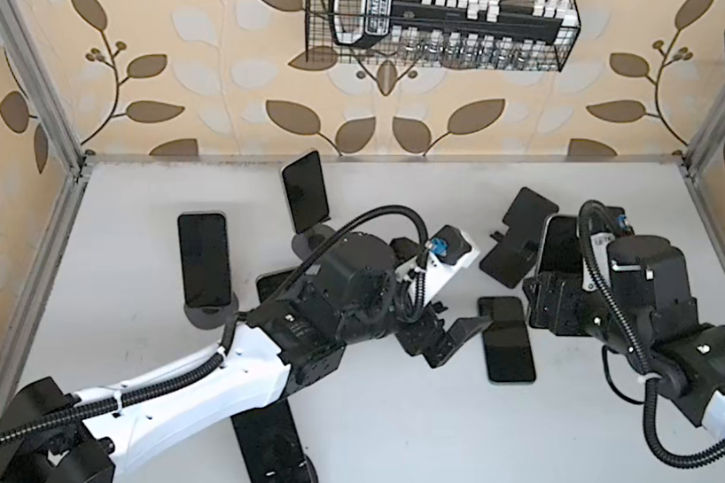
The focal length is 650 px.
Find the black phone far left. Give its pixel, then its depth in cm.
(206, 271), 94.8 cm
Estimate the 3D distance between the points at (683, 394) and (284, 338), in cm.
34.9
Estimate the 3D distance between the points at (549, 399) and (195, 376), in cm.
61.4
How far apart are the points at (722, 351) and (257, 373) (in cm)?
39.7
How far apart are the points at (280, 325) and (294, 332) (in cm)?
1.5
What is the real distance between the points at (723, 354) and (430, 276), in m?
0.27
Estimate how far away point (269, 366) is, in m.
0.56
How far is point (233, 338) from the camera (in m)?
0.57
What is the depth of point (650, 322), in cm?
59.2
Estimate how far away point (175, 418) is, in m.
0.49
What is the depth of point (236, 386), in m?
0.54
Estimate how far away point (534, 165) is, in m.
1.23
